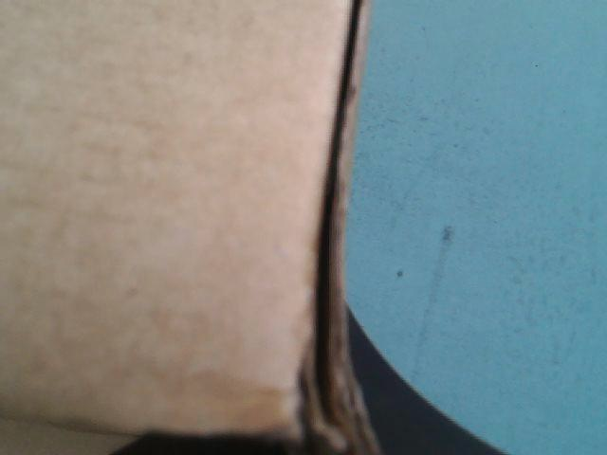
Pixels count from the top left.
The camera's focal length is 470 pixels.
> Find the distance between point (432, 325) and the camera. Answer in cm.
25.7 cm
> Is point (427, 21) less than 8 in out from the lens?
no
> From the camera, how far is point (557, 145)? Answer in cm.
30.0 cm
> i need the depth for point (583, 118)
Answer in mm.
308 mm
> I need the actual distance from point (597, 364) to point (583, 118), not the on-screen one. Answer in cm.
15.4 cm
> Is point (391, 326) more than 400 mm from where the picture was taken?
no
